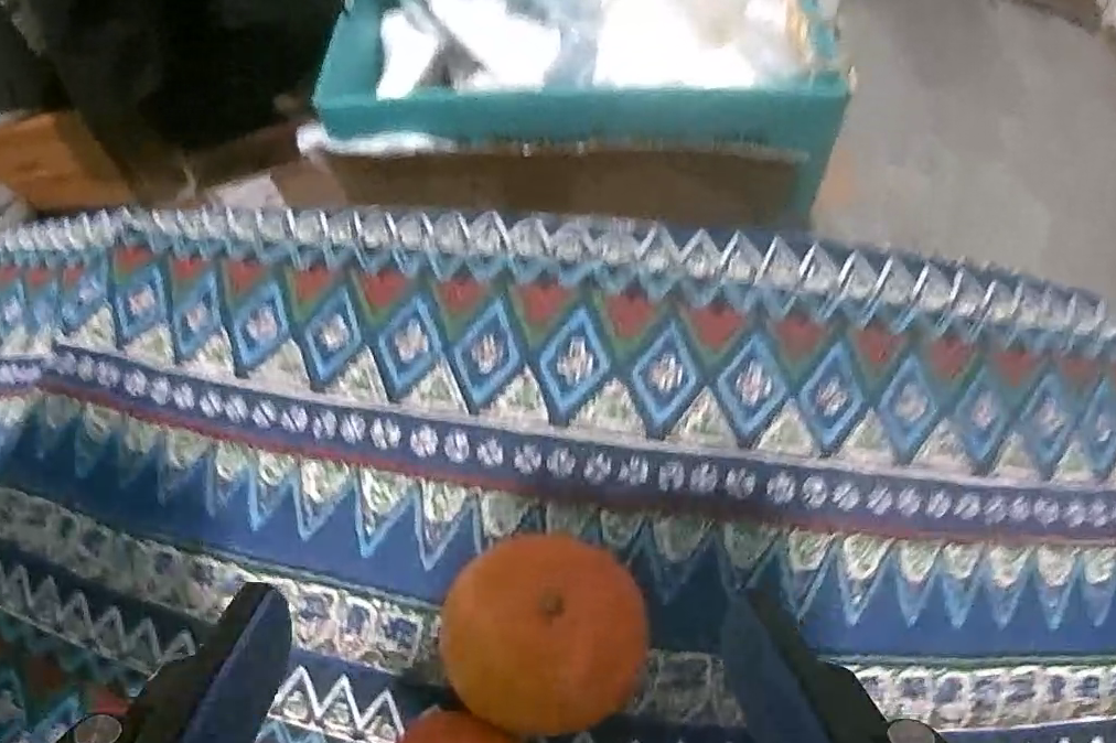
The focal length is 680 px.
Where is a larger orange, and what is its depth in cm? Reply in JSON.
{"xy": [544, 636], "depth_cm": 18.9}
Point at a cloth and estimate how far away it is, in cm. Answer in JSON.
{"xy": [973, 472], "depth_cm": 23.5}
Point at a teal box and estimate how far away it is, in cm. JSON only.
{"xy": [795, 119], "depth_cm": 37.1}
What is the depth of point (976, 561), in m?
0.222
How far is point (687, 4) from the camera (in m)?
0.374
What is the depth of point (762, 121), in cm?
37.6
